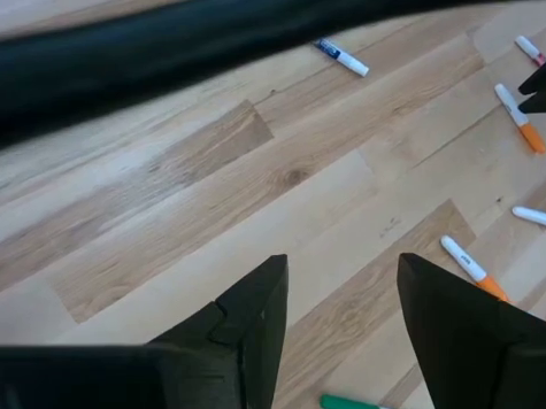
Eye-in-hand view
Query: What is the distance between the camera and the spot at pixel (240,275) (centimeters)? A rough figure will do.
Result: Roughly 28 cm from the viewpoint.
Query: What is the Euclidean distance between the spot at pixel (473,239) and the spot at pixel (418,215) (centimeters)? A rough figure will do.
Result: My estimate is 6 cm.
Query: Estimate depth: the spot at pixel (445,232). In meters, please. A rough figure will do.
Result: It's about 0.33 m away.
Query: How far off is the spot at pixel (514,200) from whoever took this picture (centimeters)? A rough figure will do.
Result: Looks like 35 cm.
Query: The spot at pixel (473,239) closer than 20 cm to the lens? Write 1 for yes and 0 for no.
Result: 0
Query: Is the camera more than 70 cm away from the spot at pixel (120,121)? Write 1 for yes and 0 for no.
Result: 0
